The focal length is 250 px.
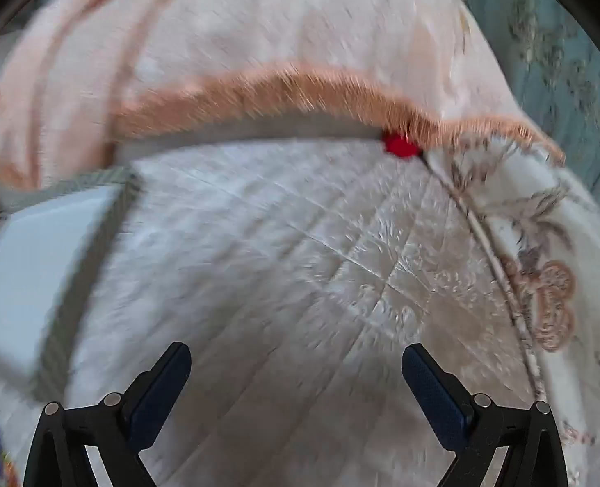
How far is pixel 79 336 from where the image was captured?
113 mm

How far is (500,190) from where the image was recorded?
222 mm

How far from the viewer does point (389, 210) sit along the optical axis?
22.7 centimetres

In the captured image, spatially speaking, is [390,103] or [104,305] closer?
[104,305]

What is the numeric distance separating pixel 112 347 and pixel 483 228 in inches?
13.93

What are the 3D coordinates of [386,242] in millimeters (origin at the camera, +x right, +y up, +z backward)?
(69, 2, -194)

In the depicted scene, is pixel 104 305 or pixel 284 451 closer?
pixel 284 451

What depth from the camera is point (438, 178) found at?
0.303 meters

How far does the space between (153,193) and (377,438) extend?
268mm

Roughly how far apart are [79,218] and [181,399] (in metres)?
0.217

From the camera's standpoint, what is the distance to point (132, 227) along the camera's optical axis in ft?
0.607

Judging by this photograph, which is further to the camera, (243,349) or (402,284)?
(402,284)

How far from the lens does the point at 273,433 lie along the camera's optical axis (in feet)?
0.309

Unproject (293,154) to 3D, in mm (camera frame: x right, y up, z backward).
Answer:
(-7, 105, -284)

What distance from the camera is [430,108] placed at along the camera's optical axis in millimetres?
288

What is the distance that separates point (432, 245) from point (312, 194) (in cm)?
11.7

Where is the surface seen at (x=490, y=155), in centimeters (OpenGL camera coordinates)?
(24.0, 12.0, -24.1)

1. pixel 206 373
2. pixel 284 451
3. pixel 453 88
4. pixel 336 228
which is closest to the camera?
pixel 284 451

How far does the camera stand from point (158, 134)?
0.876 feet

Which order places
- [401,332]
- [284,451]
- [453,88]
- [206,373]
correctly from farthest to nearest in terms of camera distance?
[453,88], [401,332], [206,373], [284,451]

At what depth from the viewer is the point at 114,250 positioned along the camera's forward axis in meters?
0.166

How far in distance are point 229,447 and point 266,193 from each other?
0.193 metres

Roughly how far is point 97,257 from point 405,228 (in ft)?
0.878
